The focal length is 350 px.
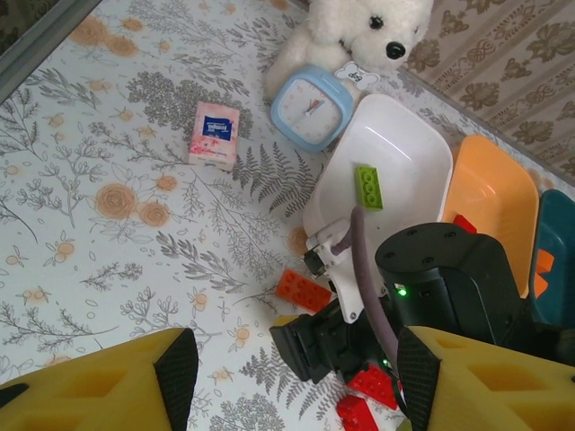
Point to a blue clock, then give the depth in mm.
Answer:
[310, 108], 434 mm

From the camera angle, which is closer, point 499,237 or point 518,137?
point 499,237

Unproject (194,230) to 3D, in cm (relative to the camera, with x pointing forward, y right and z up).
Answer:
(38.8, -10.7, -1.6)

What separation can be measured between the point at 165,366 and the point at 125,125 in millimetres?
385

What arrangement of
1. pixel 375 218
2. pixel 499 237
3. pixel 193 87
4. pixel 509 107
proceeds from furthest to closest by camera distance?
pixel 509 107 → pixel 499 237 → pixel 375 218 → pixel 193 87

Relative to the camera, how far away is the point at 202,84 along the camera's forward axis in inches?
17.79

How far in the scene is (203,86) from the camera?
1.483ft

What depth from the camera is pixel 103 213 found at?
35.8cm

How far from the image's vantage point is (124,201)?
36.9 centimetres

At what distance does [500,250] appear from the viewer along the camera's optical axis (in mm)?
193

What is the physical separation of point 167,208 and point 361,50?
0.27 meters

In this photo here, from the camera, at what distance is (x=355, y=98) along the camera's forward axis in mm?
456

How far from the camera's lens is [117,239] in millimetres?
355

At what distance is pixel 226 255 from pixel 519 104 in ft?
2.01

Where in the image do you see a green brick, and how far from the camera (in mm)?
(367, 186), 480 mm

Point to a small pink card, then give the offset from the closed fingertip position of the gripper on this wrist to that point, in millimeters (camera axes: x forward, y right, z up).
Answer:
(213, 135), offset (309, -91, 128)

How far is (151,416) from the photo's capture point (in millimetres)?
67

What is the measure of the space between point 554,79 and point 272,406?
26.47 inches

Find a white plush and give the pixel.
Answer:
(349, 27)

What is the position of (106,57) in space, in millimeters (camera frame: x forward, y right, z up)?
(413, -220, 190)

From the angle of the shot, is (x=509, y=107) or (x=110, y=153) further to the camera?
(x=509, y=107)
